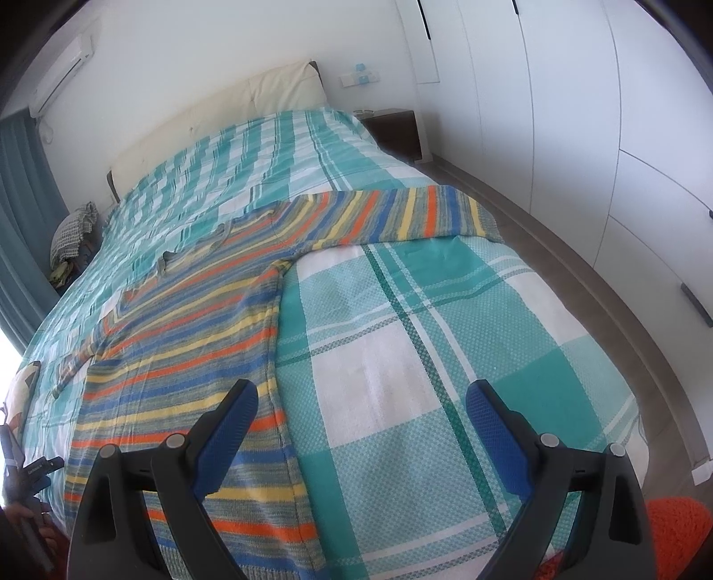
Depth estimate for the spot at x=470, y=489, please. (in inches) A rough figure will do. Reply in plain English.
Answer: It's about 5 inches away.
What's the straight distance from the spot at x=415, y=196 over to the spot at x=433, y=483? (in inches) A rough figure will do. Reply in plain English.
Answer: That's roughly 12 inches.
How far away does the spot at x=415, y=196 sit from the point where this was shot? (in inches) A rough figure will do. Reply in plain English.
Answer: 13 inches.
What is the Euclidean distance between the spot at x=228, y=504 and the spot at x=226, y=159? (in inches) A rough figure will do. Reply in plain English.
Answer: Roughly 56 inches in a straight line.
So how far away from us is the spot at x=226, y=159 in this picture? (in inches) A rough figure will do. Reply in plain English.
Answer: 44 inches or so.
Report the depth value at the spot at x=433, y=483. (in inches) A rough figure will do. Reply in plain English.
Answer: The depth is 5 inches.
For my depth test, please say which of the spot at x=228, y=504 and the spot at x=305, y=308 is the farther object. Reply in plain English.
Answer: The spot at x=305, y=308.
